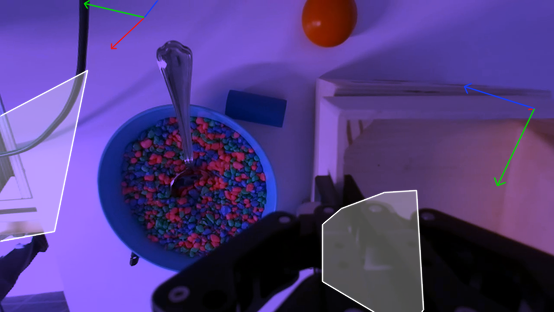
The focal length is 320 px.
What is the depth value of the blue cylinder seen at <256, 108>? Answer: about 32.1 cm
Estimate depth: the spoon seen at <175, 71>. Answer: about 22.8 cm
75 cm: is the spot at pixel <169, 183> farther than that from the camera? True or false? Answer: false
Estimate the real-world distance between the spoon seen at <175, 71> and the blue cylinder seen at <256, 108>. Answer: about 10.7 cm
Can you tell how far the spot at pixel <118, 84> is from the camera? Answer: about 34.3 cm
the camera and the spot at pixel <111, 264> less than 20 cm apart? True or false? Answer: false
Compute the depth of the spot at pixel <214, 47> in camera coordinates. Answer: about 33.1 cm
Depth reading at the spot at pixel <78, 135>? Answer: about 36.0 cm
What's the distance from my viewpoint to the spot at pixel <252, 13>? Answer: about 32.2 cm
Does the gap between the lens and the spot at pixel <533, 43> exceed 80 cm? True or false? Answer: false
